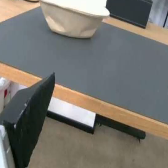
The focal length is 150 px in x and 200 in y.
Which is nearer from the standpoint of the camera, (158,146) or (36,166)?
(36,166)

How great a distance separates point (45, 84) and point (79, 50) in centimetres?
28.8

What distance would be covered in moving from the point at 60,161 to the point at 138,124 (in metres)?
0.911

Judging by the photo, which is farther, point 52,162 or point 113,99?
point 52,162

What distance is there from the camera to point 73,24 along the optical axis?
398mm

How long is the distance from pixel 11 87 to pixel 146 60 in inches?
44.37

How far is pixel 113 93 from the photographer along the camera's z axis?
0.983 ft

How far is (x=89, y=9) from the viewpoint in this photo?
0.468 m

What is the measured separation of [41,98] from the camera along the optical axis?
0.108 metres

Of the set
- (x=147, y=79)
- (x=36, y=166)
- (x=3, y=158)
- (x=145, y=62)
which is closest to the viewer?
(x=3, y=158)

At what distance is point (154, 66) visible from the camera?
413mm

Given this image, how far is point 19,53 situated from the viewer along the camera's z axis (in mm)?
337

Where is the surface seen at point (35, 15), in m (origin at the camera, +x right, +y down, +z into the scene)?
(-0.156, -0.167, 0.503)

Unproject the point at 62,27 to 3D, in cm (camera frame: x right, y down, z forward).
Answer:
(-5.7, -11.4, 41.1)

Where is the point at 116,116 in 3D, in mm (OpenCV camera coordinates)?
(63, 46, 283)

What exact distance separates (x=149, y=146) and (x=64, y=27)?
1.183 m

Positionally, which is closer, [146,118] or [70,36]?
[146,118]

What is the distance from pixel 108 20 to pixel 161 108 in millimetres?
437

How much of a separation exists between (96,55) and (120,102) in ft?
0.476

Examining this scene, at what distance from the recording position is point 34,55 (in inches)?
13.46

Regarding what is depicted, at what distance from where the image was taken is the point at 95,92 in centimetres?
29.2

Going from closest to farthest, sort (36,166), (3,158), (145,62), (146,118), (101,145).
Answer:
1. (3,158)
2. (146,118)
3. (145,62)
4. (36,166)
5. (101,145)

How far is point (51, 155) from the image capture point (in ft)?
3.602
